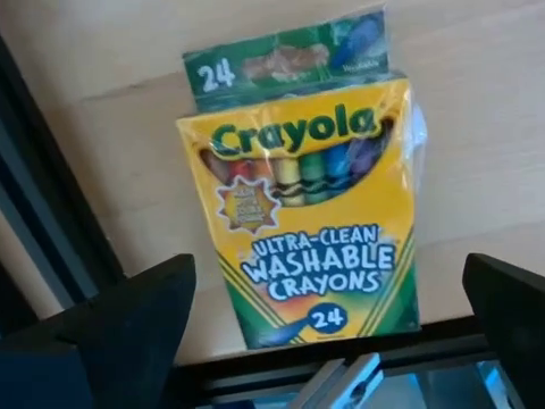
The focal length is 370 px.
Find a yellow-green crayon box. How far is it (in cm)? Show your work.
Location: (300, 165)
Edge pixels: (213, 240), (414, 202)
Apparent span = sqrt((414 - 213)^2 + (240 - 202)^2) = 205 px
True span ≈ 7.0 cm
Distance from the camera = focal length * true span / apparent span = 370 * 7.0 / 205 = 12.6 cm
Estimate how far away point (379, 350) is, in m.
0.19
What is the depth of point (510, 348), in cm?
8.1
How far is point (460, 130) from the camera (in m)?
0.14
